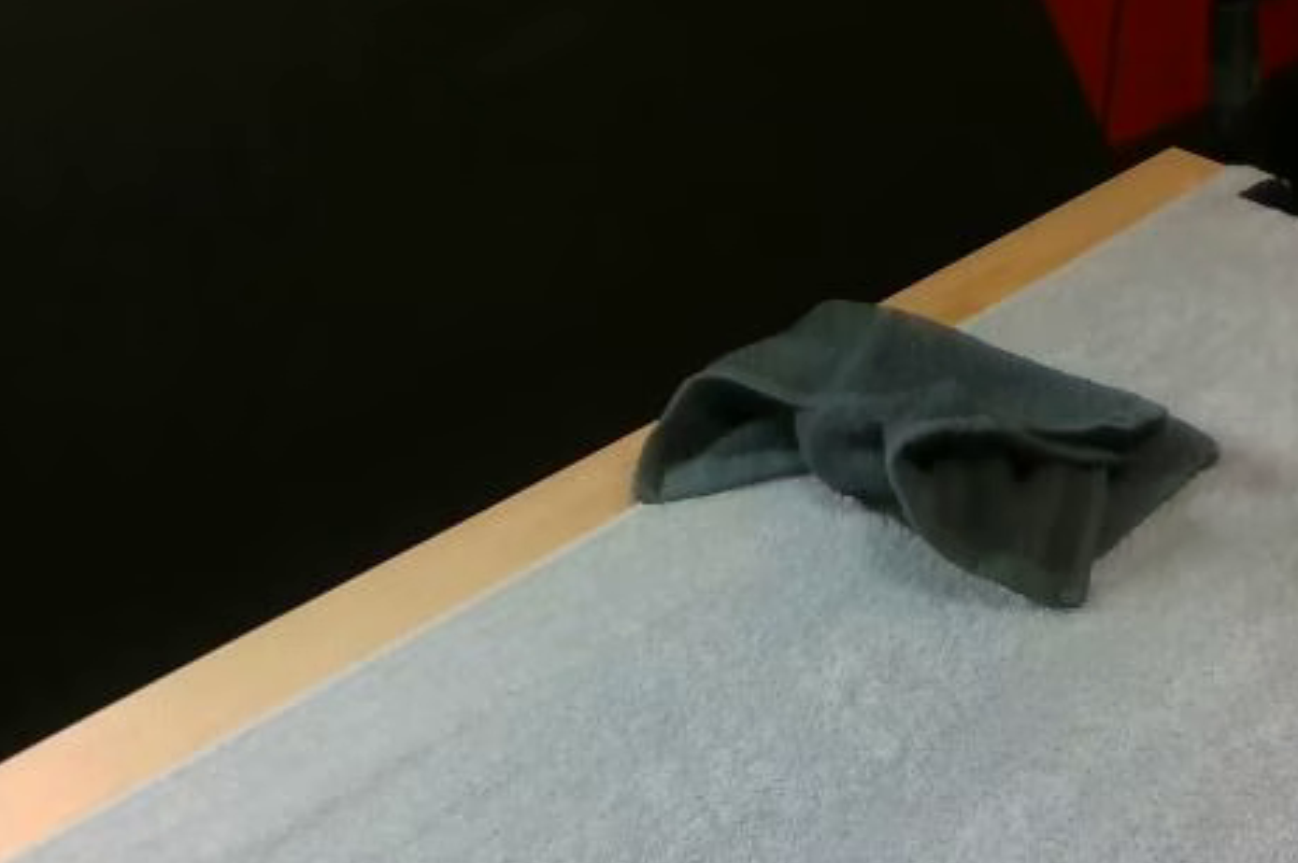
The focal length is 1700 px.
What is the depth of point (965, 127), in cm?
129.4
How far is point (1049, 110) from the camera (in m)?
1.341
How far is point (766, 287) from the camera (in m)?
1.236
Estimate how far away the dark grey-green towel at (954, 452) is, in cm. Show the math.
Actual size ~ 20.6 cm
Edges: (685, 384), (1155, 504)
Apparent size = sqrt((1155 - 685)**2 + (504 - 384)**2) = 485 px
Depth = focal length * actual size / apparent size = 1700 * 20.6 / 485 = 72.2 cm
